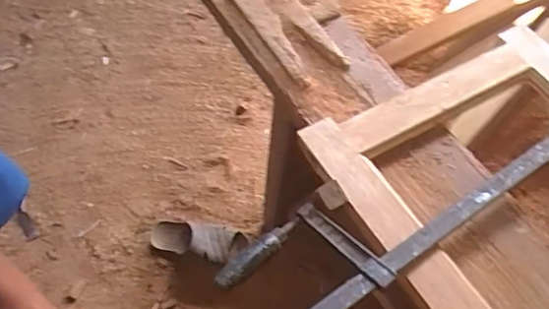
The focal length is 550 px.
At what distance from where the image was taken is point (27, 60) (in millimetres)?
1720

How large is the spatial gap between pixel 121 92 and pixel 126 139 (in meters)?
0.164

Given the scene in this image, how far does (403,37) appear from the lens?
1.713 m

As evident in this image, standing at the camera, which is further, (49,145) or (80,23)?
(80,23)

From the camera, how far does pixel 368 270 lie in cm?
71.8

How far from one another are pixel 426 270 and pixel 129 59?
1.274 meters

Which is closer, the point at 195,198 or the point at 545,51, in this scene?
the point at 545,51

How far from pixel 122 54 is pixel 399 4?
911 mm

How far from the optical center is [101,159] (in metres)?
1.566

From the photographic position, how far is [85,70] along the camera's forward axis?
1.713 metres

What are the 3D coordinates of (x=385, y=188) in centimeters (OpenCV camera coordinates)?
(16.1, 4.9, 80.3)

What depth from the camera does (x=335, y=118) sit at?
90.1 centimetres

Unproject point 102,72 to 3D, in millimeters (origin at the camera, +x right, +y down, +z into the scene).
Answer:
(-530, -254, 1709)

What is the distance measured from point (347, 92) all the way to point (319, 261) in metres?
0.579

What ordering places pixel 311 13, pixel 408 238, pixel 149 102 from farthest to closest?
pixel 149 102 → pixel 311 13 → pixel 408 238

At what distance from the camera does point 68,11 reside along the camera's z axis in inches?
70.71

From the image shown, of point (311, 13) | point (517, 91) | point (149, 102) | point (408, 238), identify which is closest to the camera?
point (408, 238)

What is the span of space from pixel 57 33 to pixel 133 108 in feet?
1.236

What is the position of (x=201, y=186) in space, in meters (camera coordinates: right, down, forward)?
(-0.203, 0.089, 1.532)

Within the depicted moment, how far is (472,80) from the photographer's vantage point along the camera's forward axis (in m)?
0.911

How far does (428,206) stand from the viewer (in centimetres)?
82.7

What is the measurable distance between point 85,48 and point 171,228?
68.8 centimetres

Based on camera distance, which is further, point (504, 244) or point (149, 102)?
point (149, 102)
